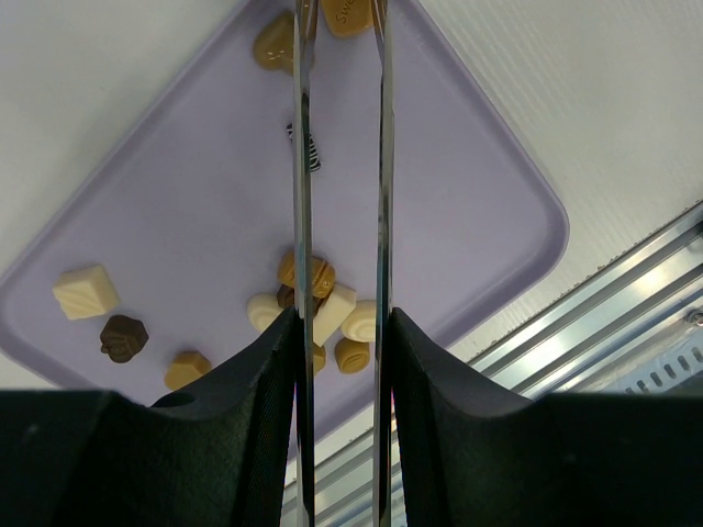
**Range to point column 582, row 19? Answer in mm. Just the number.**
215

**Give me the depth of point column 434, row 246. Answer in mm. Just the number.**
261

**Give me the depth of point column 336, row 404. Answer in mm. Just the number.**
309

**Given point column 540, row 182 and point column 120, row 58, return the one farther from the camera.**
point column 540, row 182

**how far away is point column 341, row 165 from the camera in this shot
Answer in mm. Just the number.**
236

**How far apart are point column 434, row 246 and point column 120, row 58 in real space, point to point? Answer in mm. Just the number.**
193

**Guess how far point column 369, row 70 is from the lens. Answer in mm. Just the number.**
217

